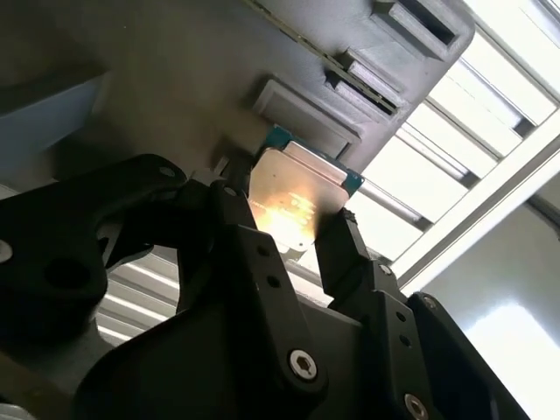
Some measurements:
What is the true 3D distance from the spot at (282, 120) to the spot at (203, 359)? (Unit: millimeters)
About 135 millimeters
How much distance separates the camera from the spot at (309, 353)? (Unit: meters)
About 0.065 meters
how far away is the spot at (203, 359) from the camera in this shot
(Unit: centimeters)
About 6.4 centimeters
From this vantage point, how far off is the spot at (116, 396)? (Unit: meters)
About 0.052 meters
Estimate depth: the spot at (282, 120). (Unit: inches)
About 7.0 inches
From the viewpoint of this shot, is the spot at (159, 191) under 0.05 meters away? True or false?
False
